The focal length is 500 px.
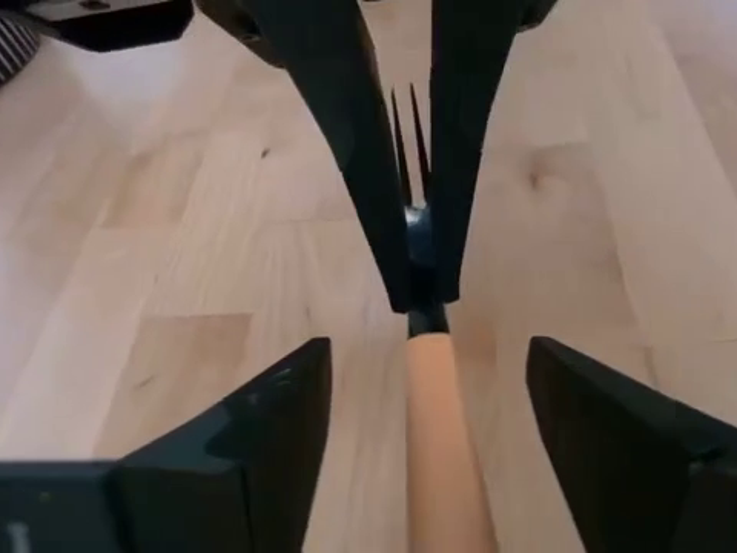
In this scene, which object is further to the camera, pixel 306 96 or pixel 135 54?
pixel 135 54

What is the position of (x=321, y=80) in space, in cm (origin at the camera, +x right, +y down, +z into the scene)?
(-0.9, -3.9, 10.1)

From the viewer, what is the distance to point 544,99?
23.0 centimetres

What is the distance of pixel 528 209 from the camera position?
0.196m

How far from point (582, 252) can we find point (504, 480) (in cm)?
8.7

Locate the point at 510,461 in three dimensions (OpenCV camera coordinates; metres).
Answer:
(0.042, 0.055, 0.146)

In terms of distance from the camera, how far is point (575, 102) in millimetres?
225

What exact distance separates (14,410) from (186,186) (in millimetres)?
120

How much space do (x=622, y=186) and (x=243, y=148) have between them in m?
0.178

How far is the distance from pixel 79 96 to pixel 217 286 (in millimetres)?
204

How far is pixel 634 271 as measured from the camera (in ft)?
0.564

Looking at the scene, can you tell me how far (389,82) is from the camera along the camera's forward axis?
26.3cm

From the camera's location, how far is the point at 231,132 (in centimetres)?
26.5

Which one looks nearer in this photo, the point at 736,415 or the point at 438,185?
the point at 438,185

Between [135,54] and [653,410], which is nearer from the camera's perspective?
[653,410]

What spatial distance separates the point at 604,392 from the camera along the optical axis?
0.074m

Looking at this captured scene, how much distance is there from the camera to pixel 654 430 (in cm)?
6.2
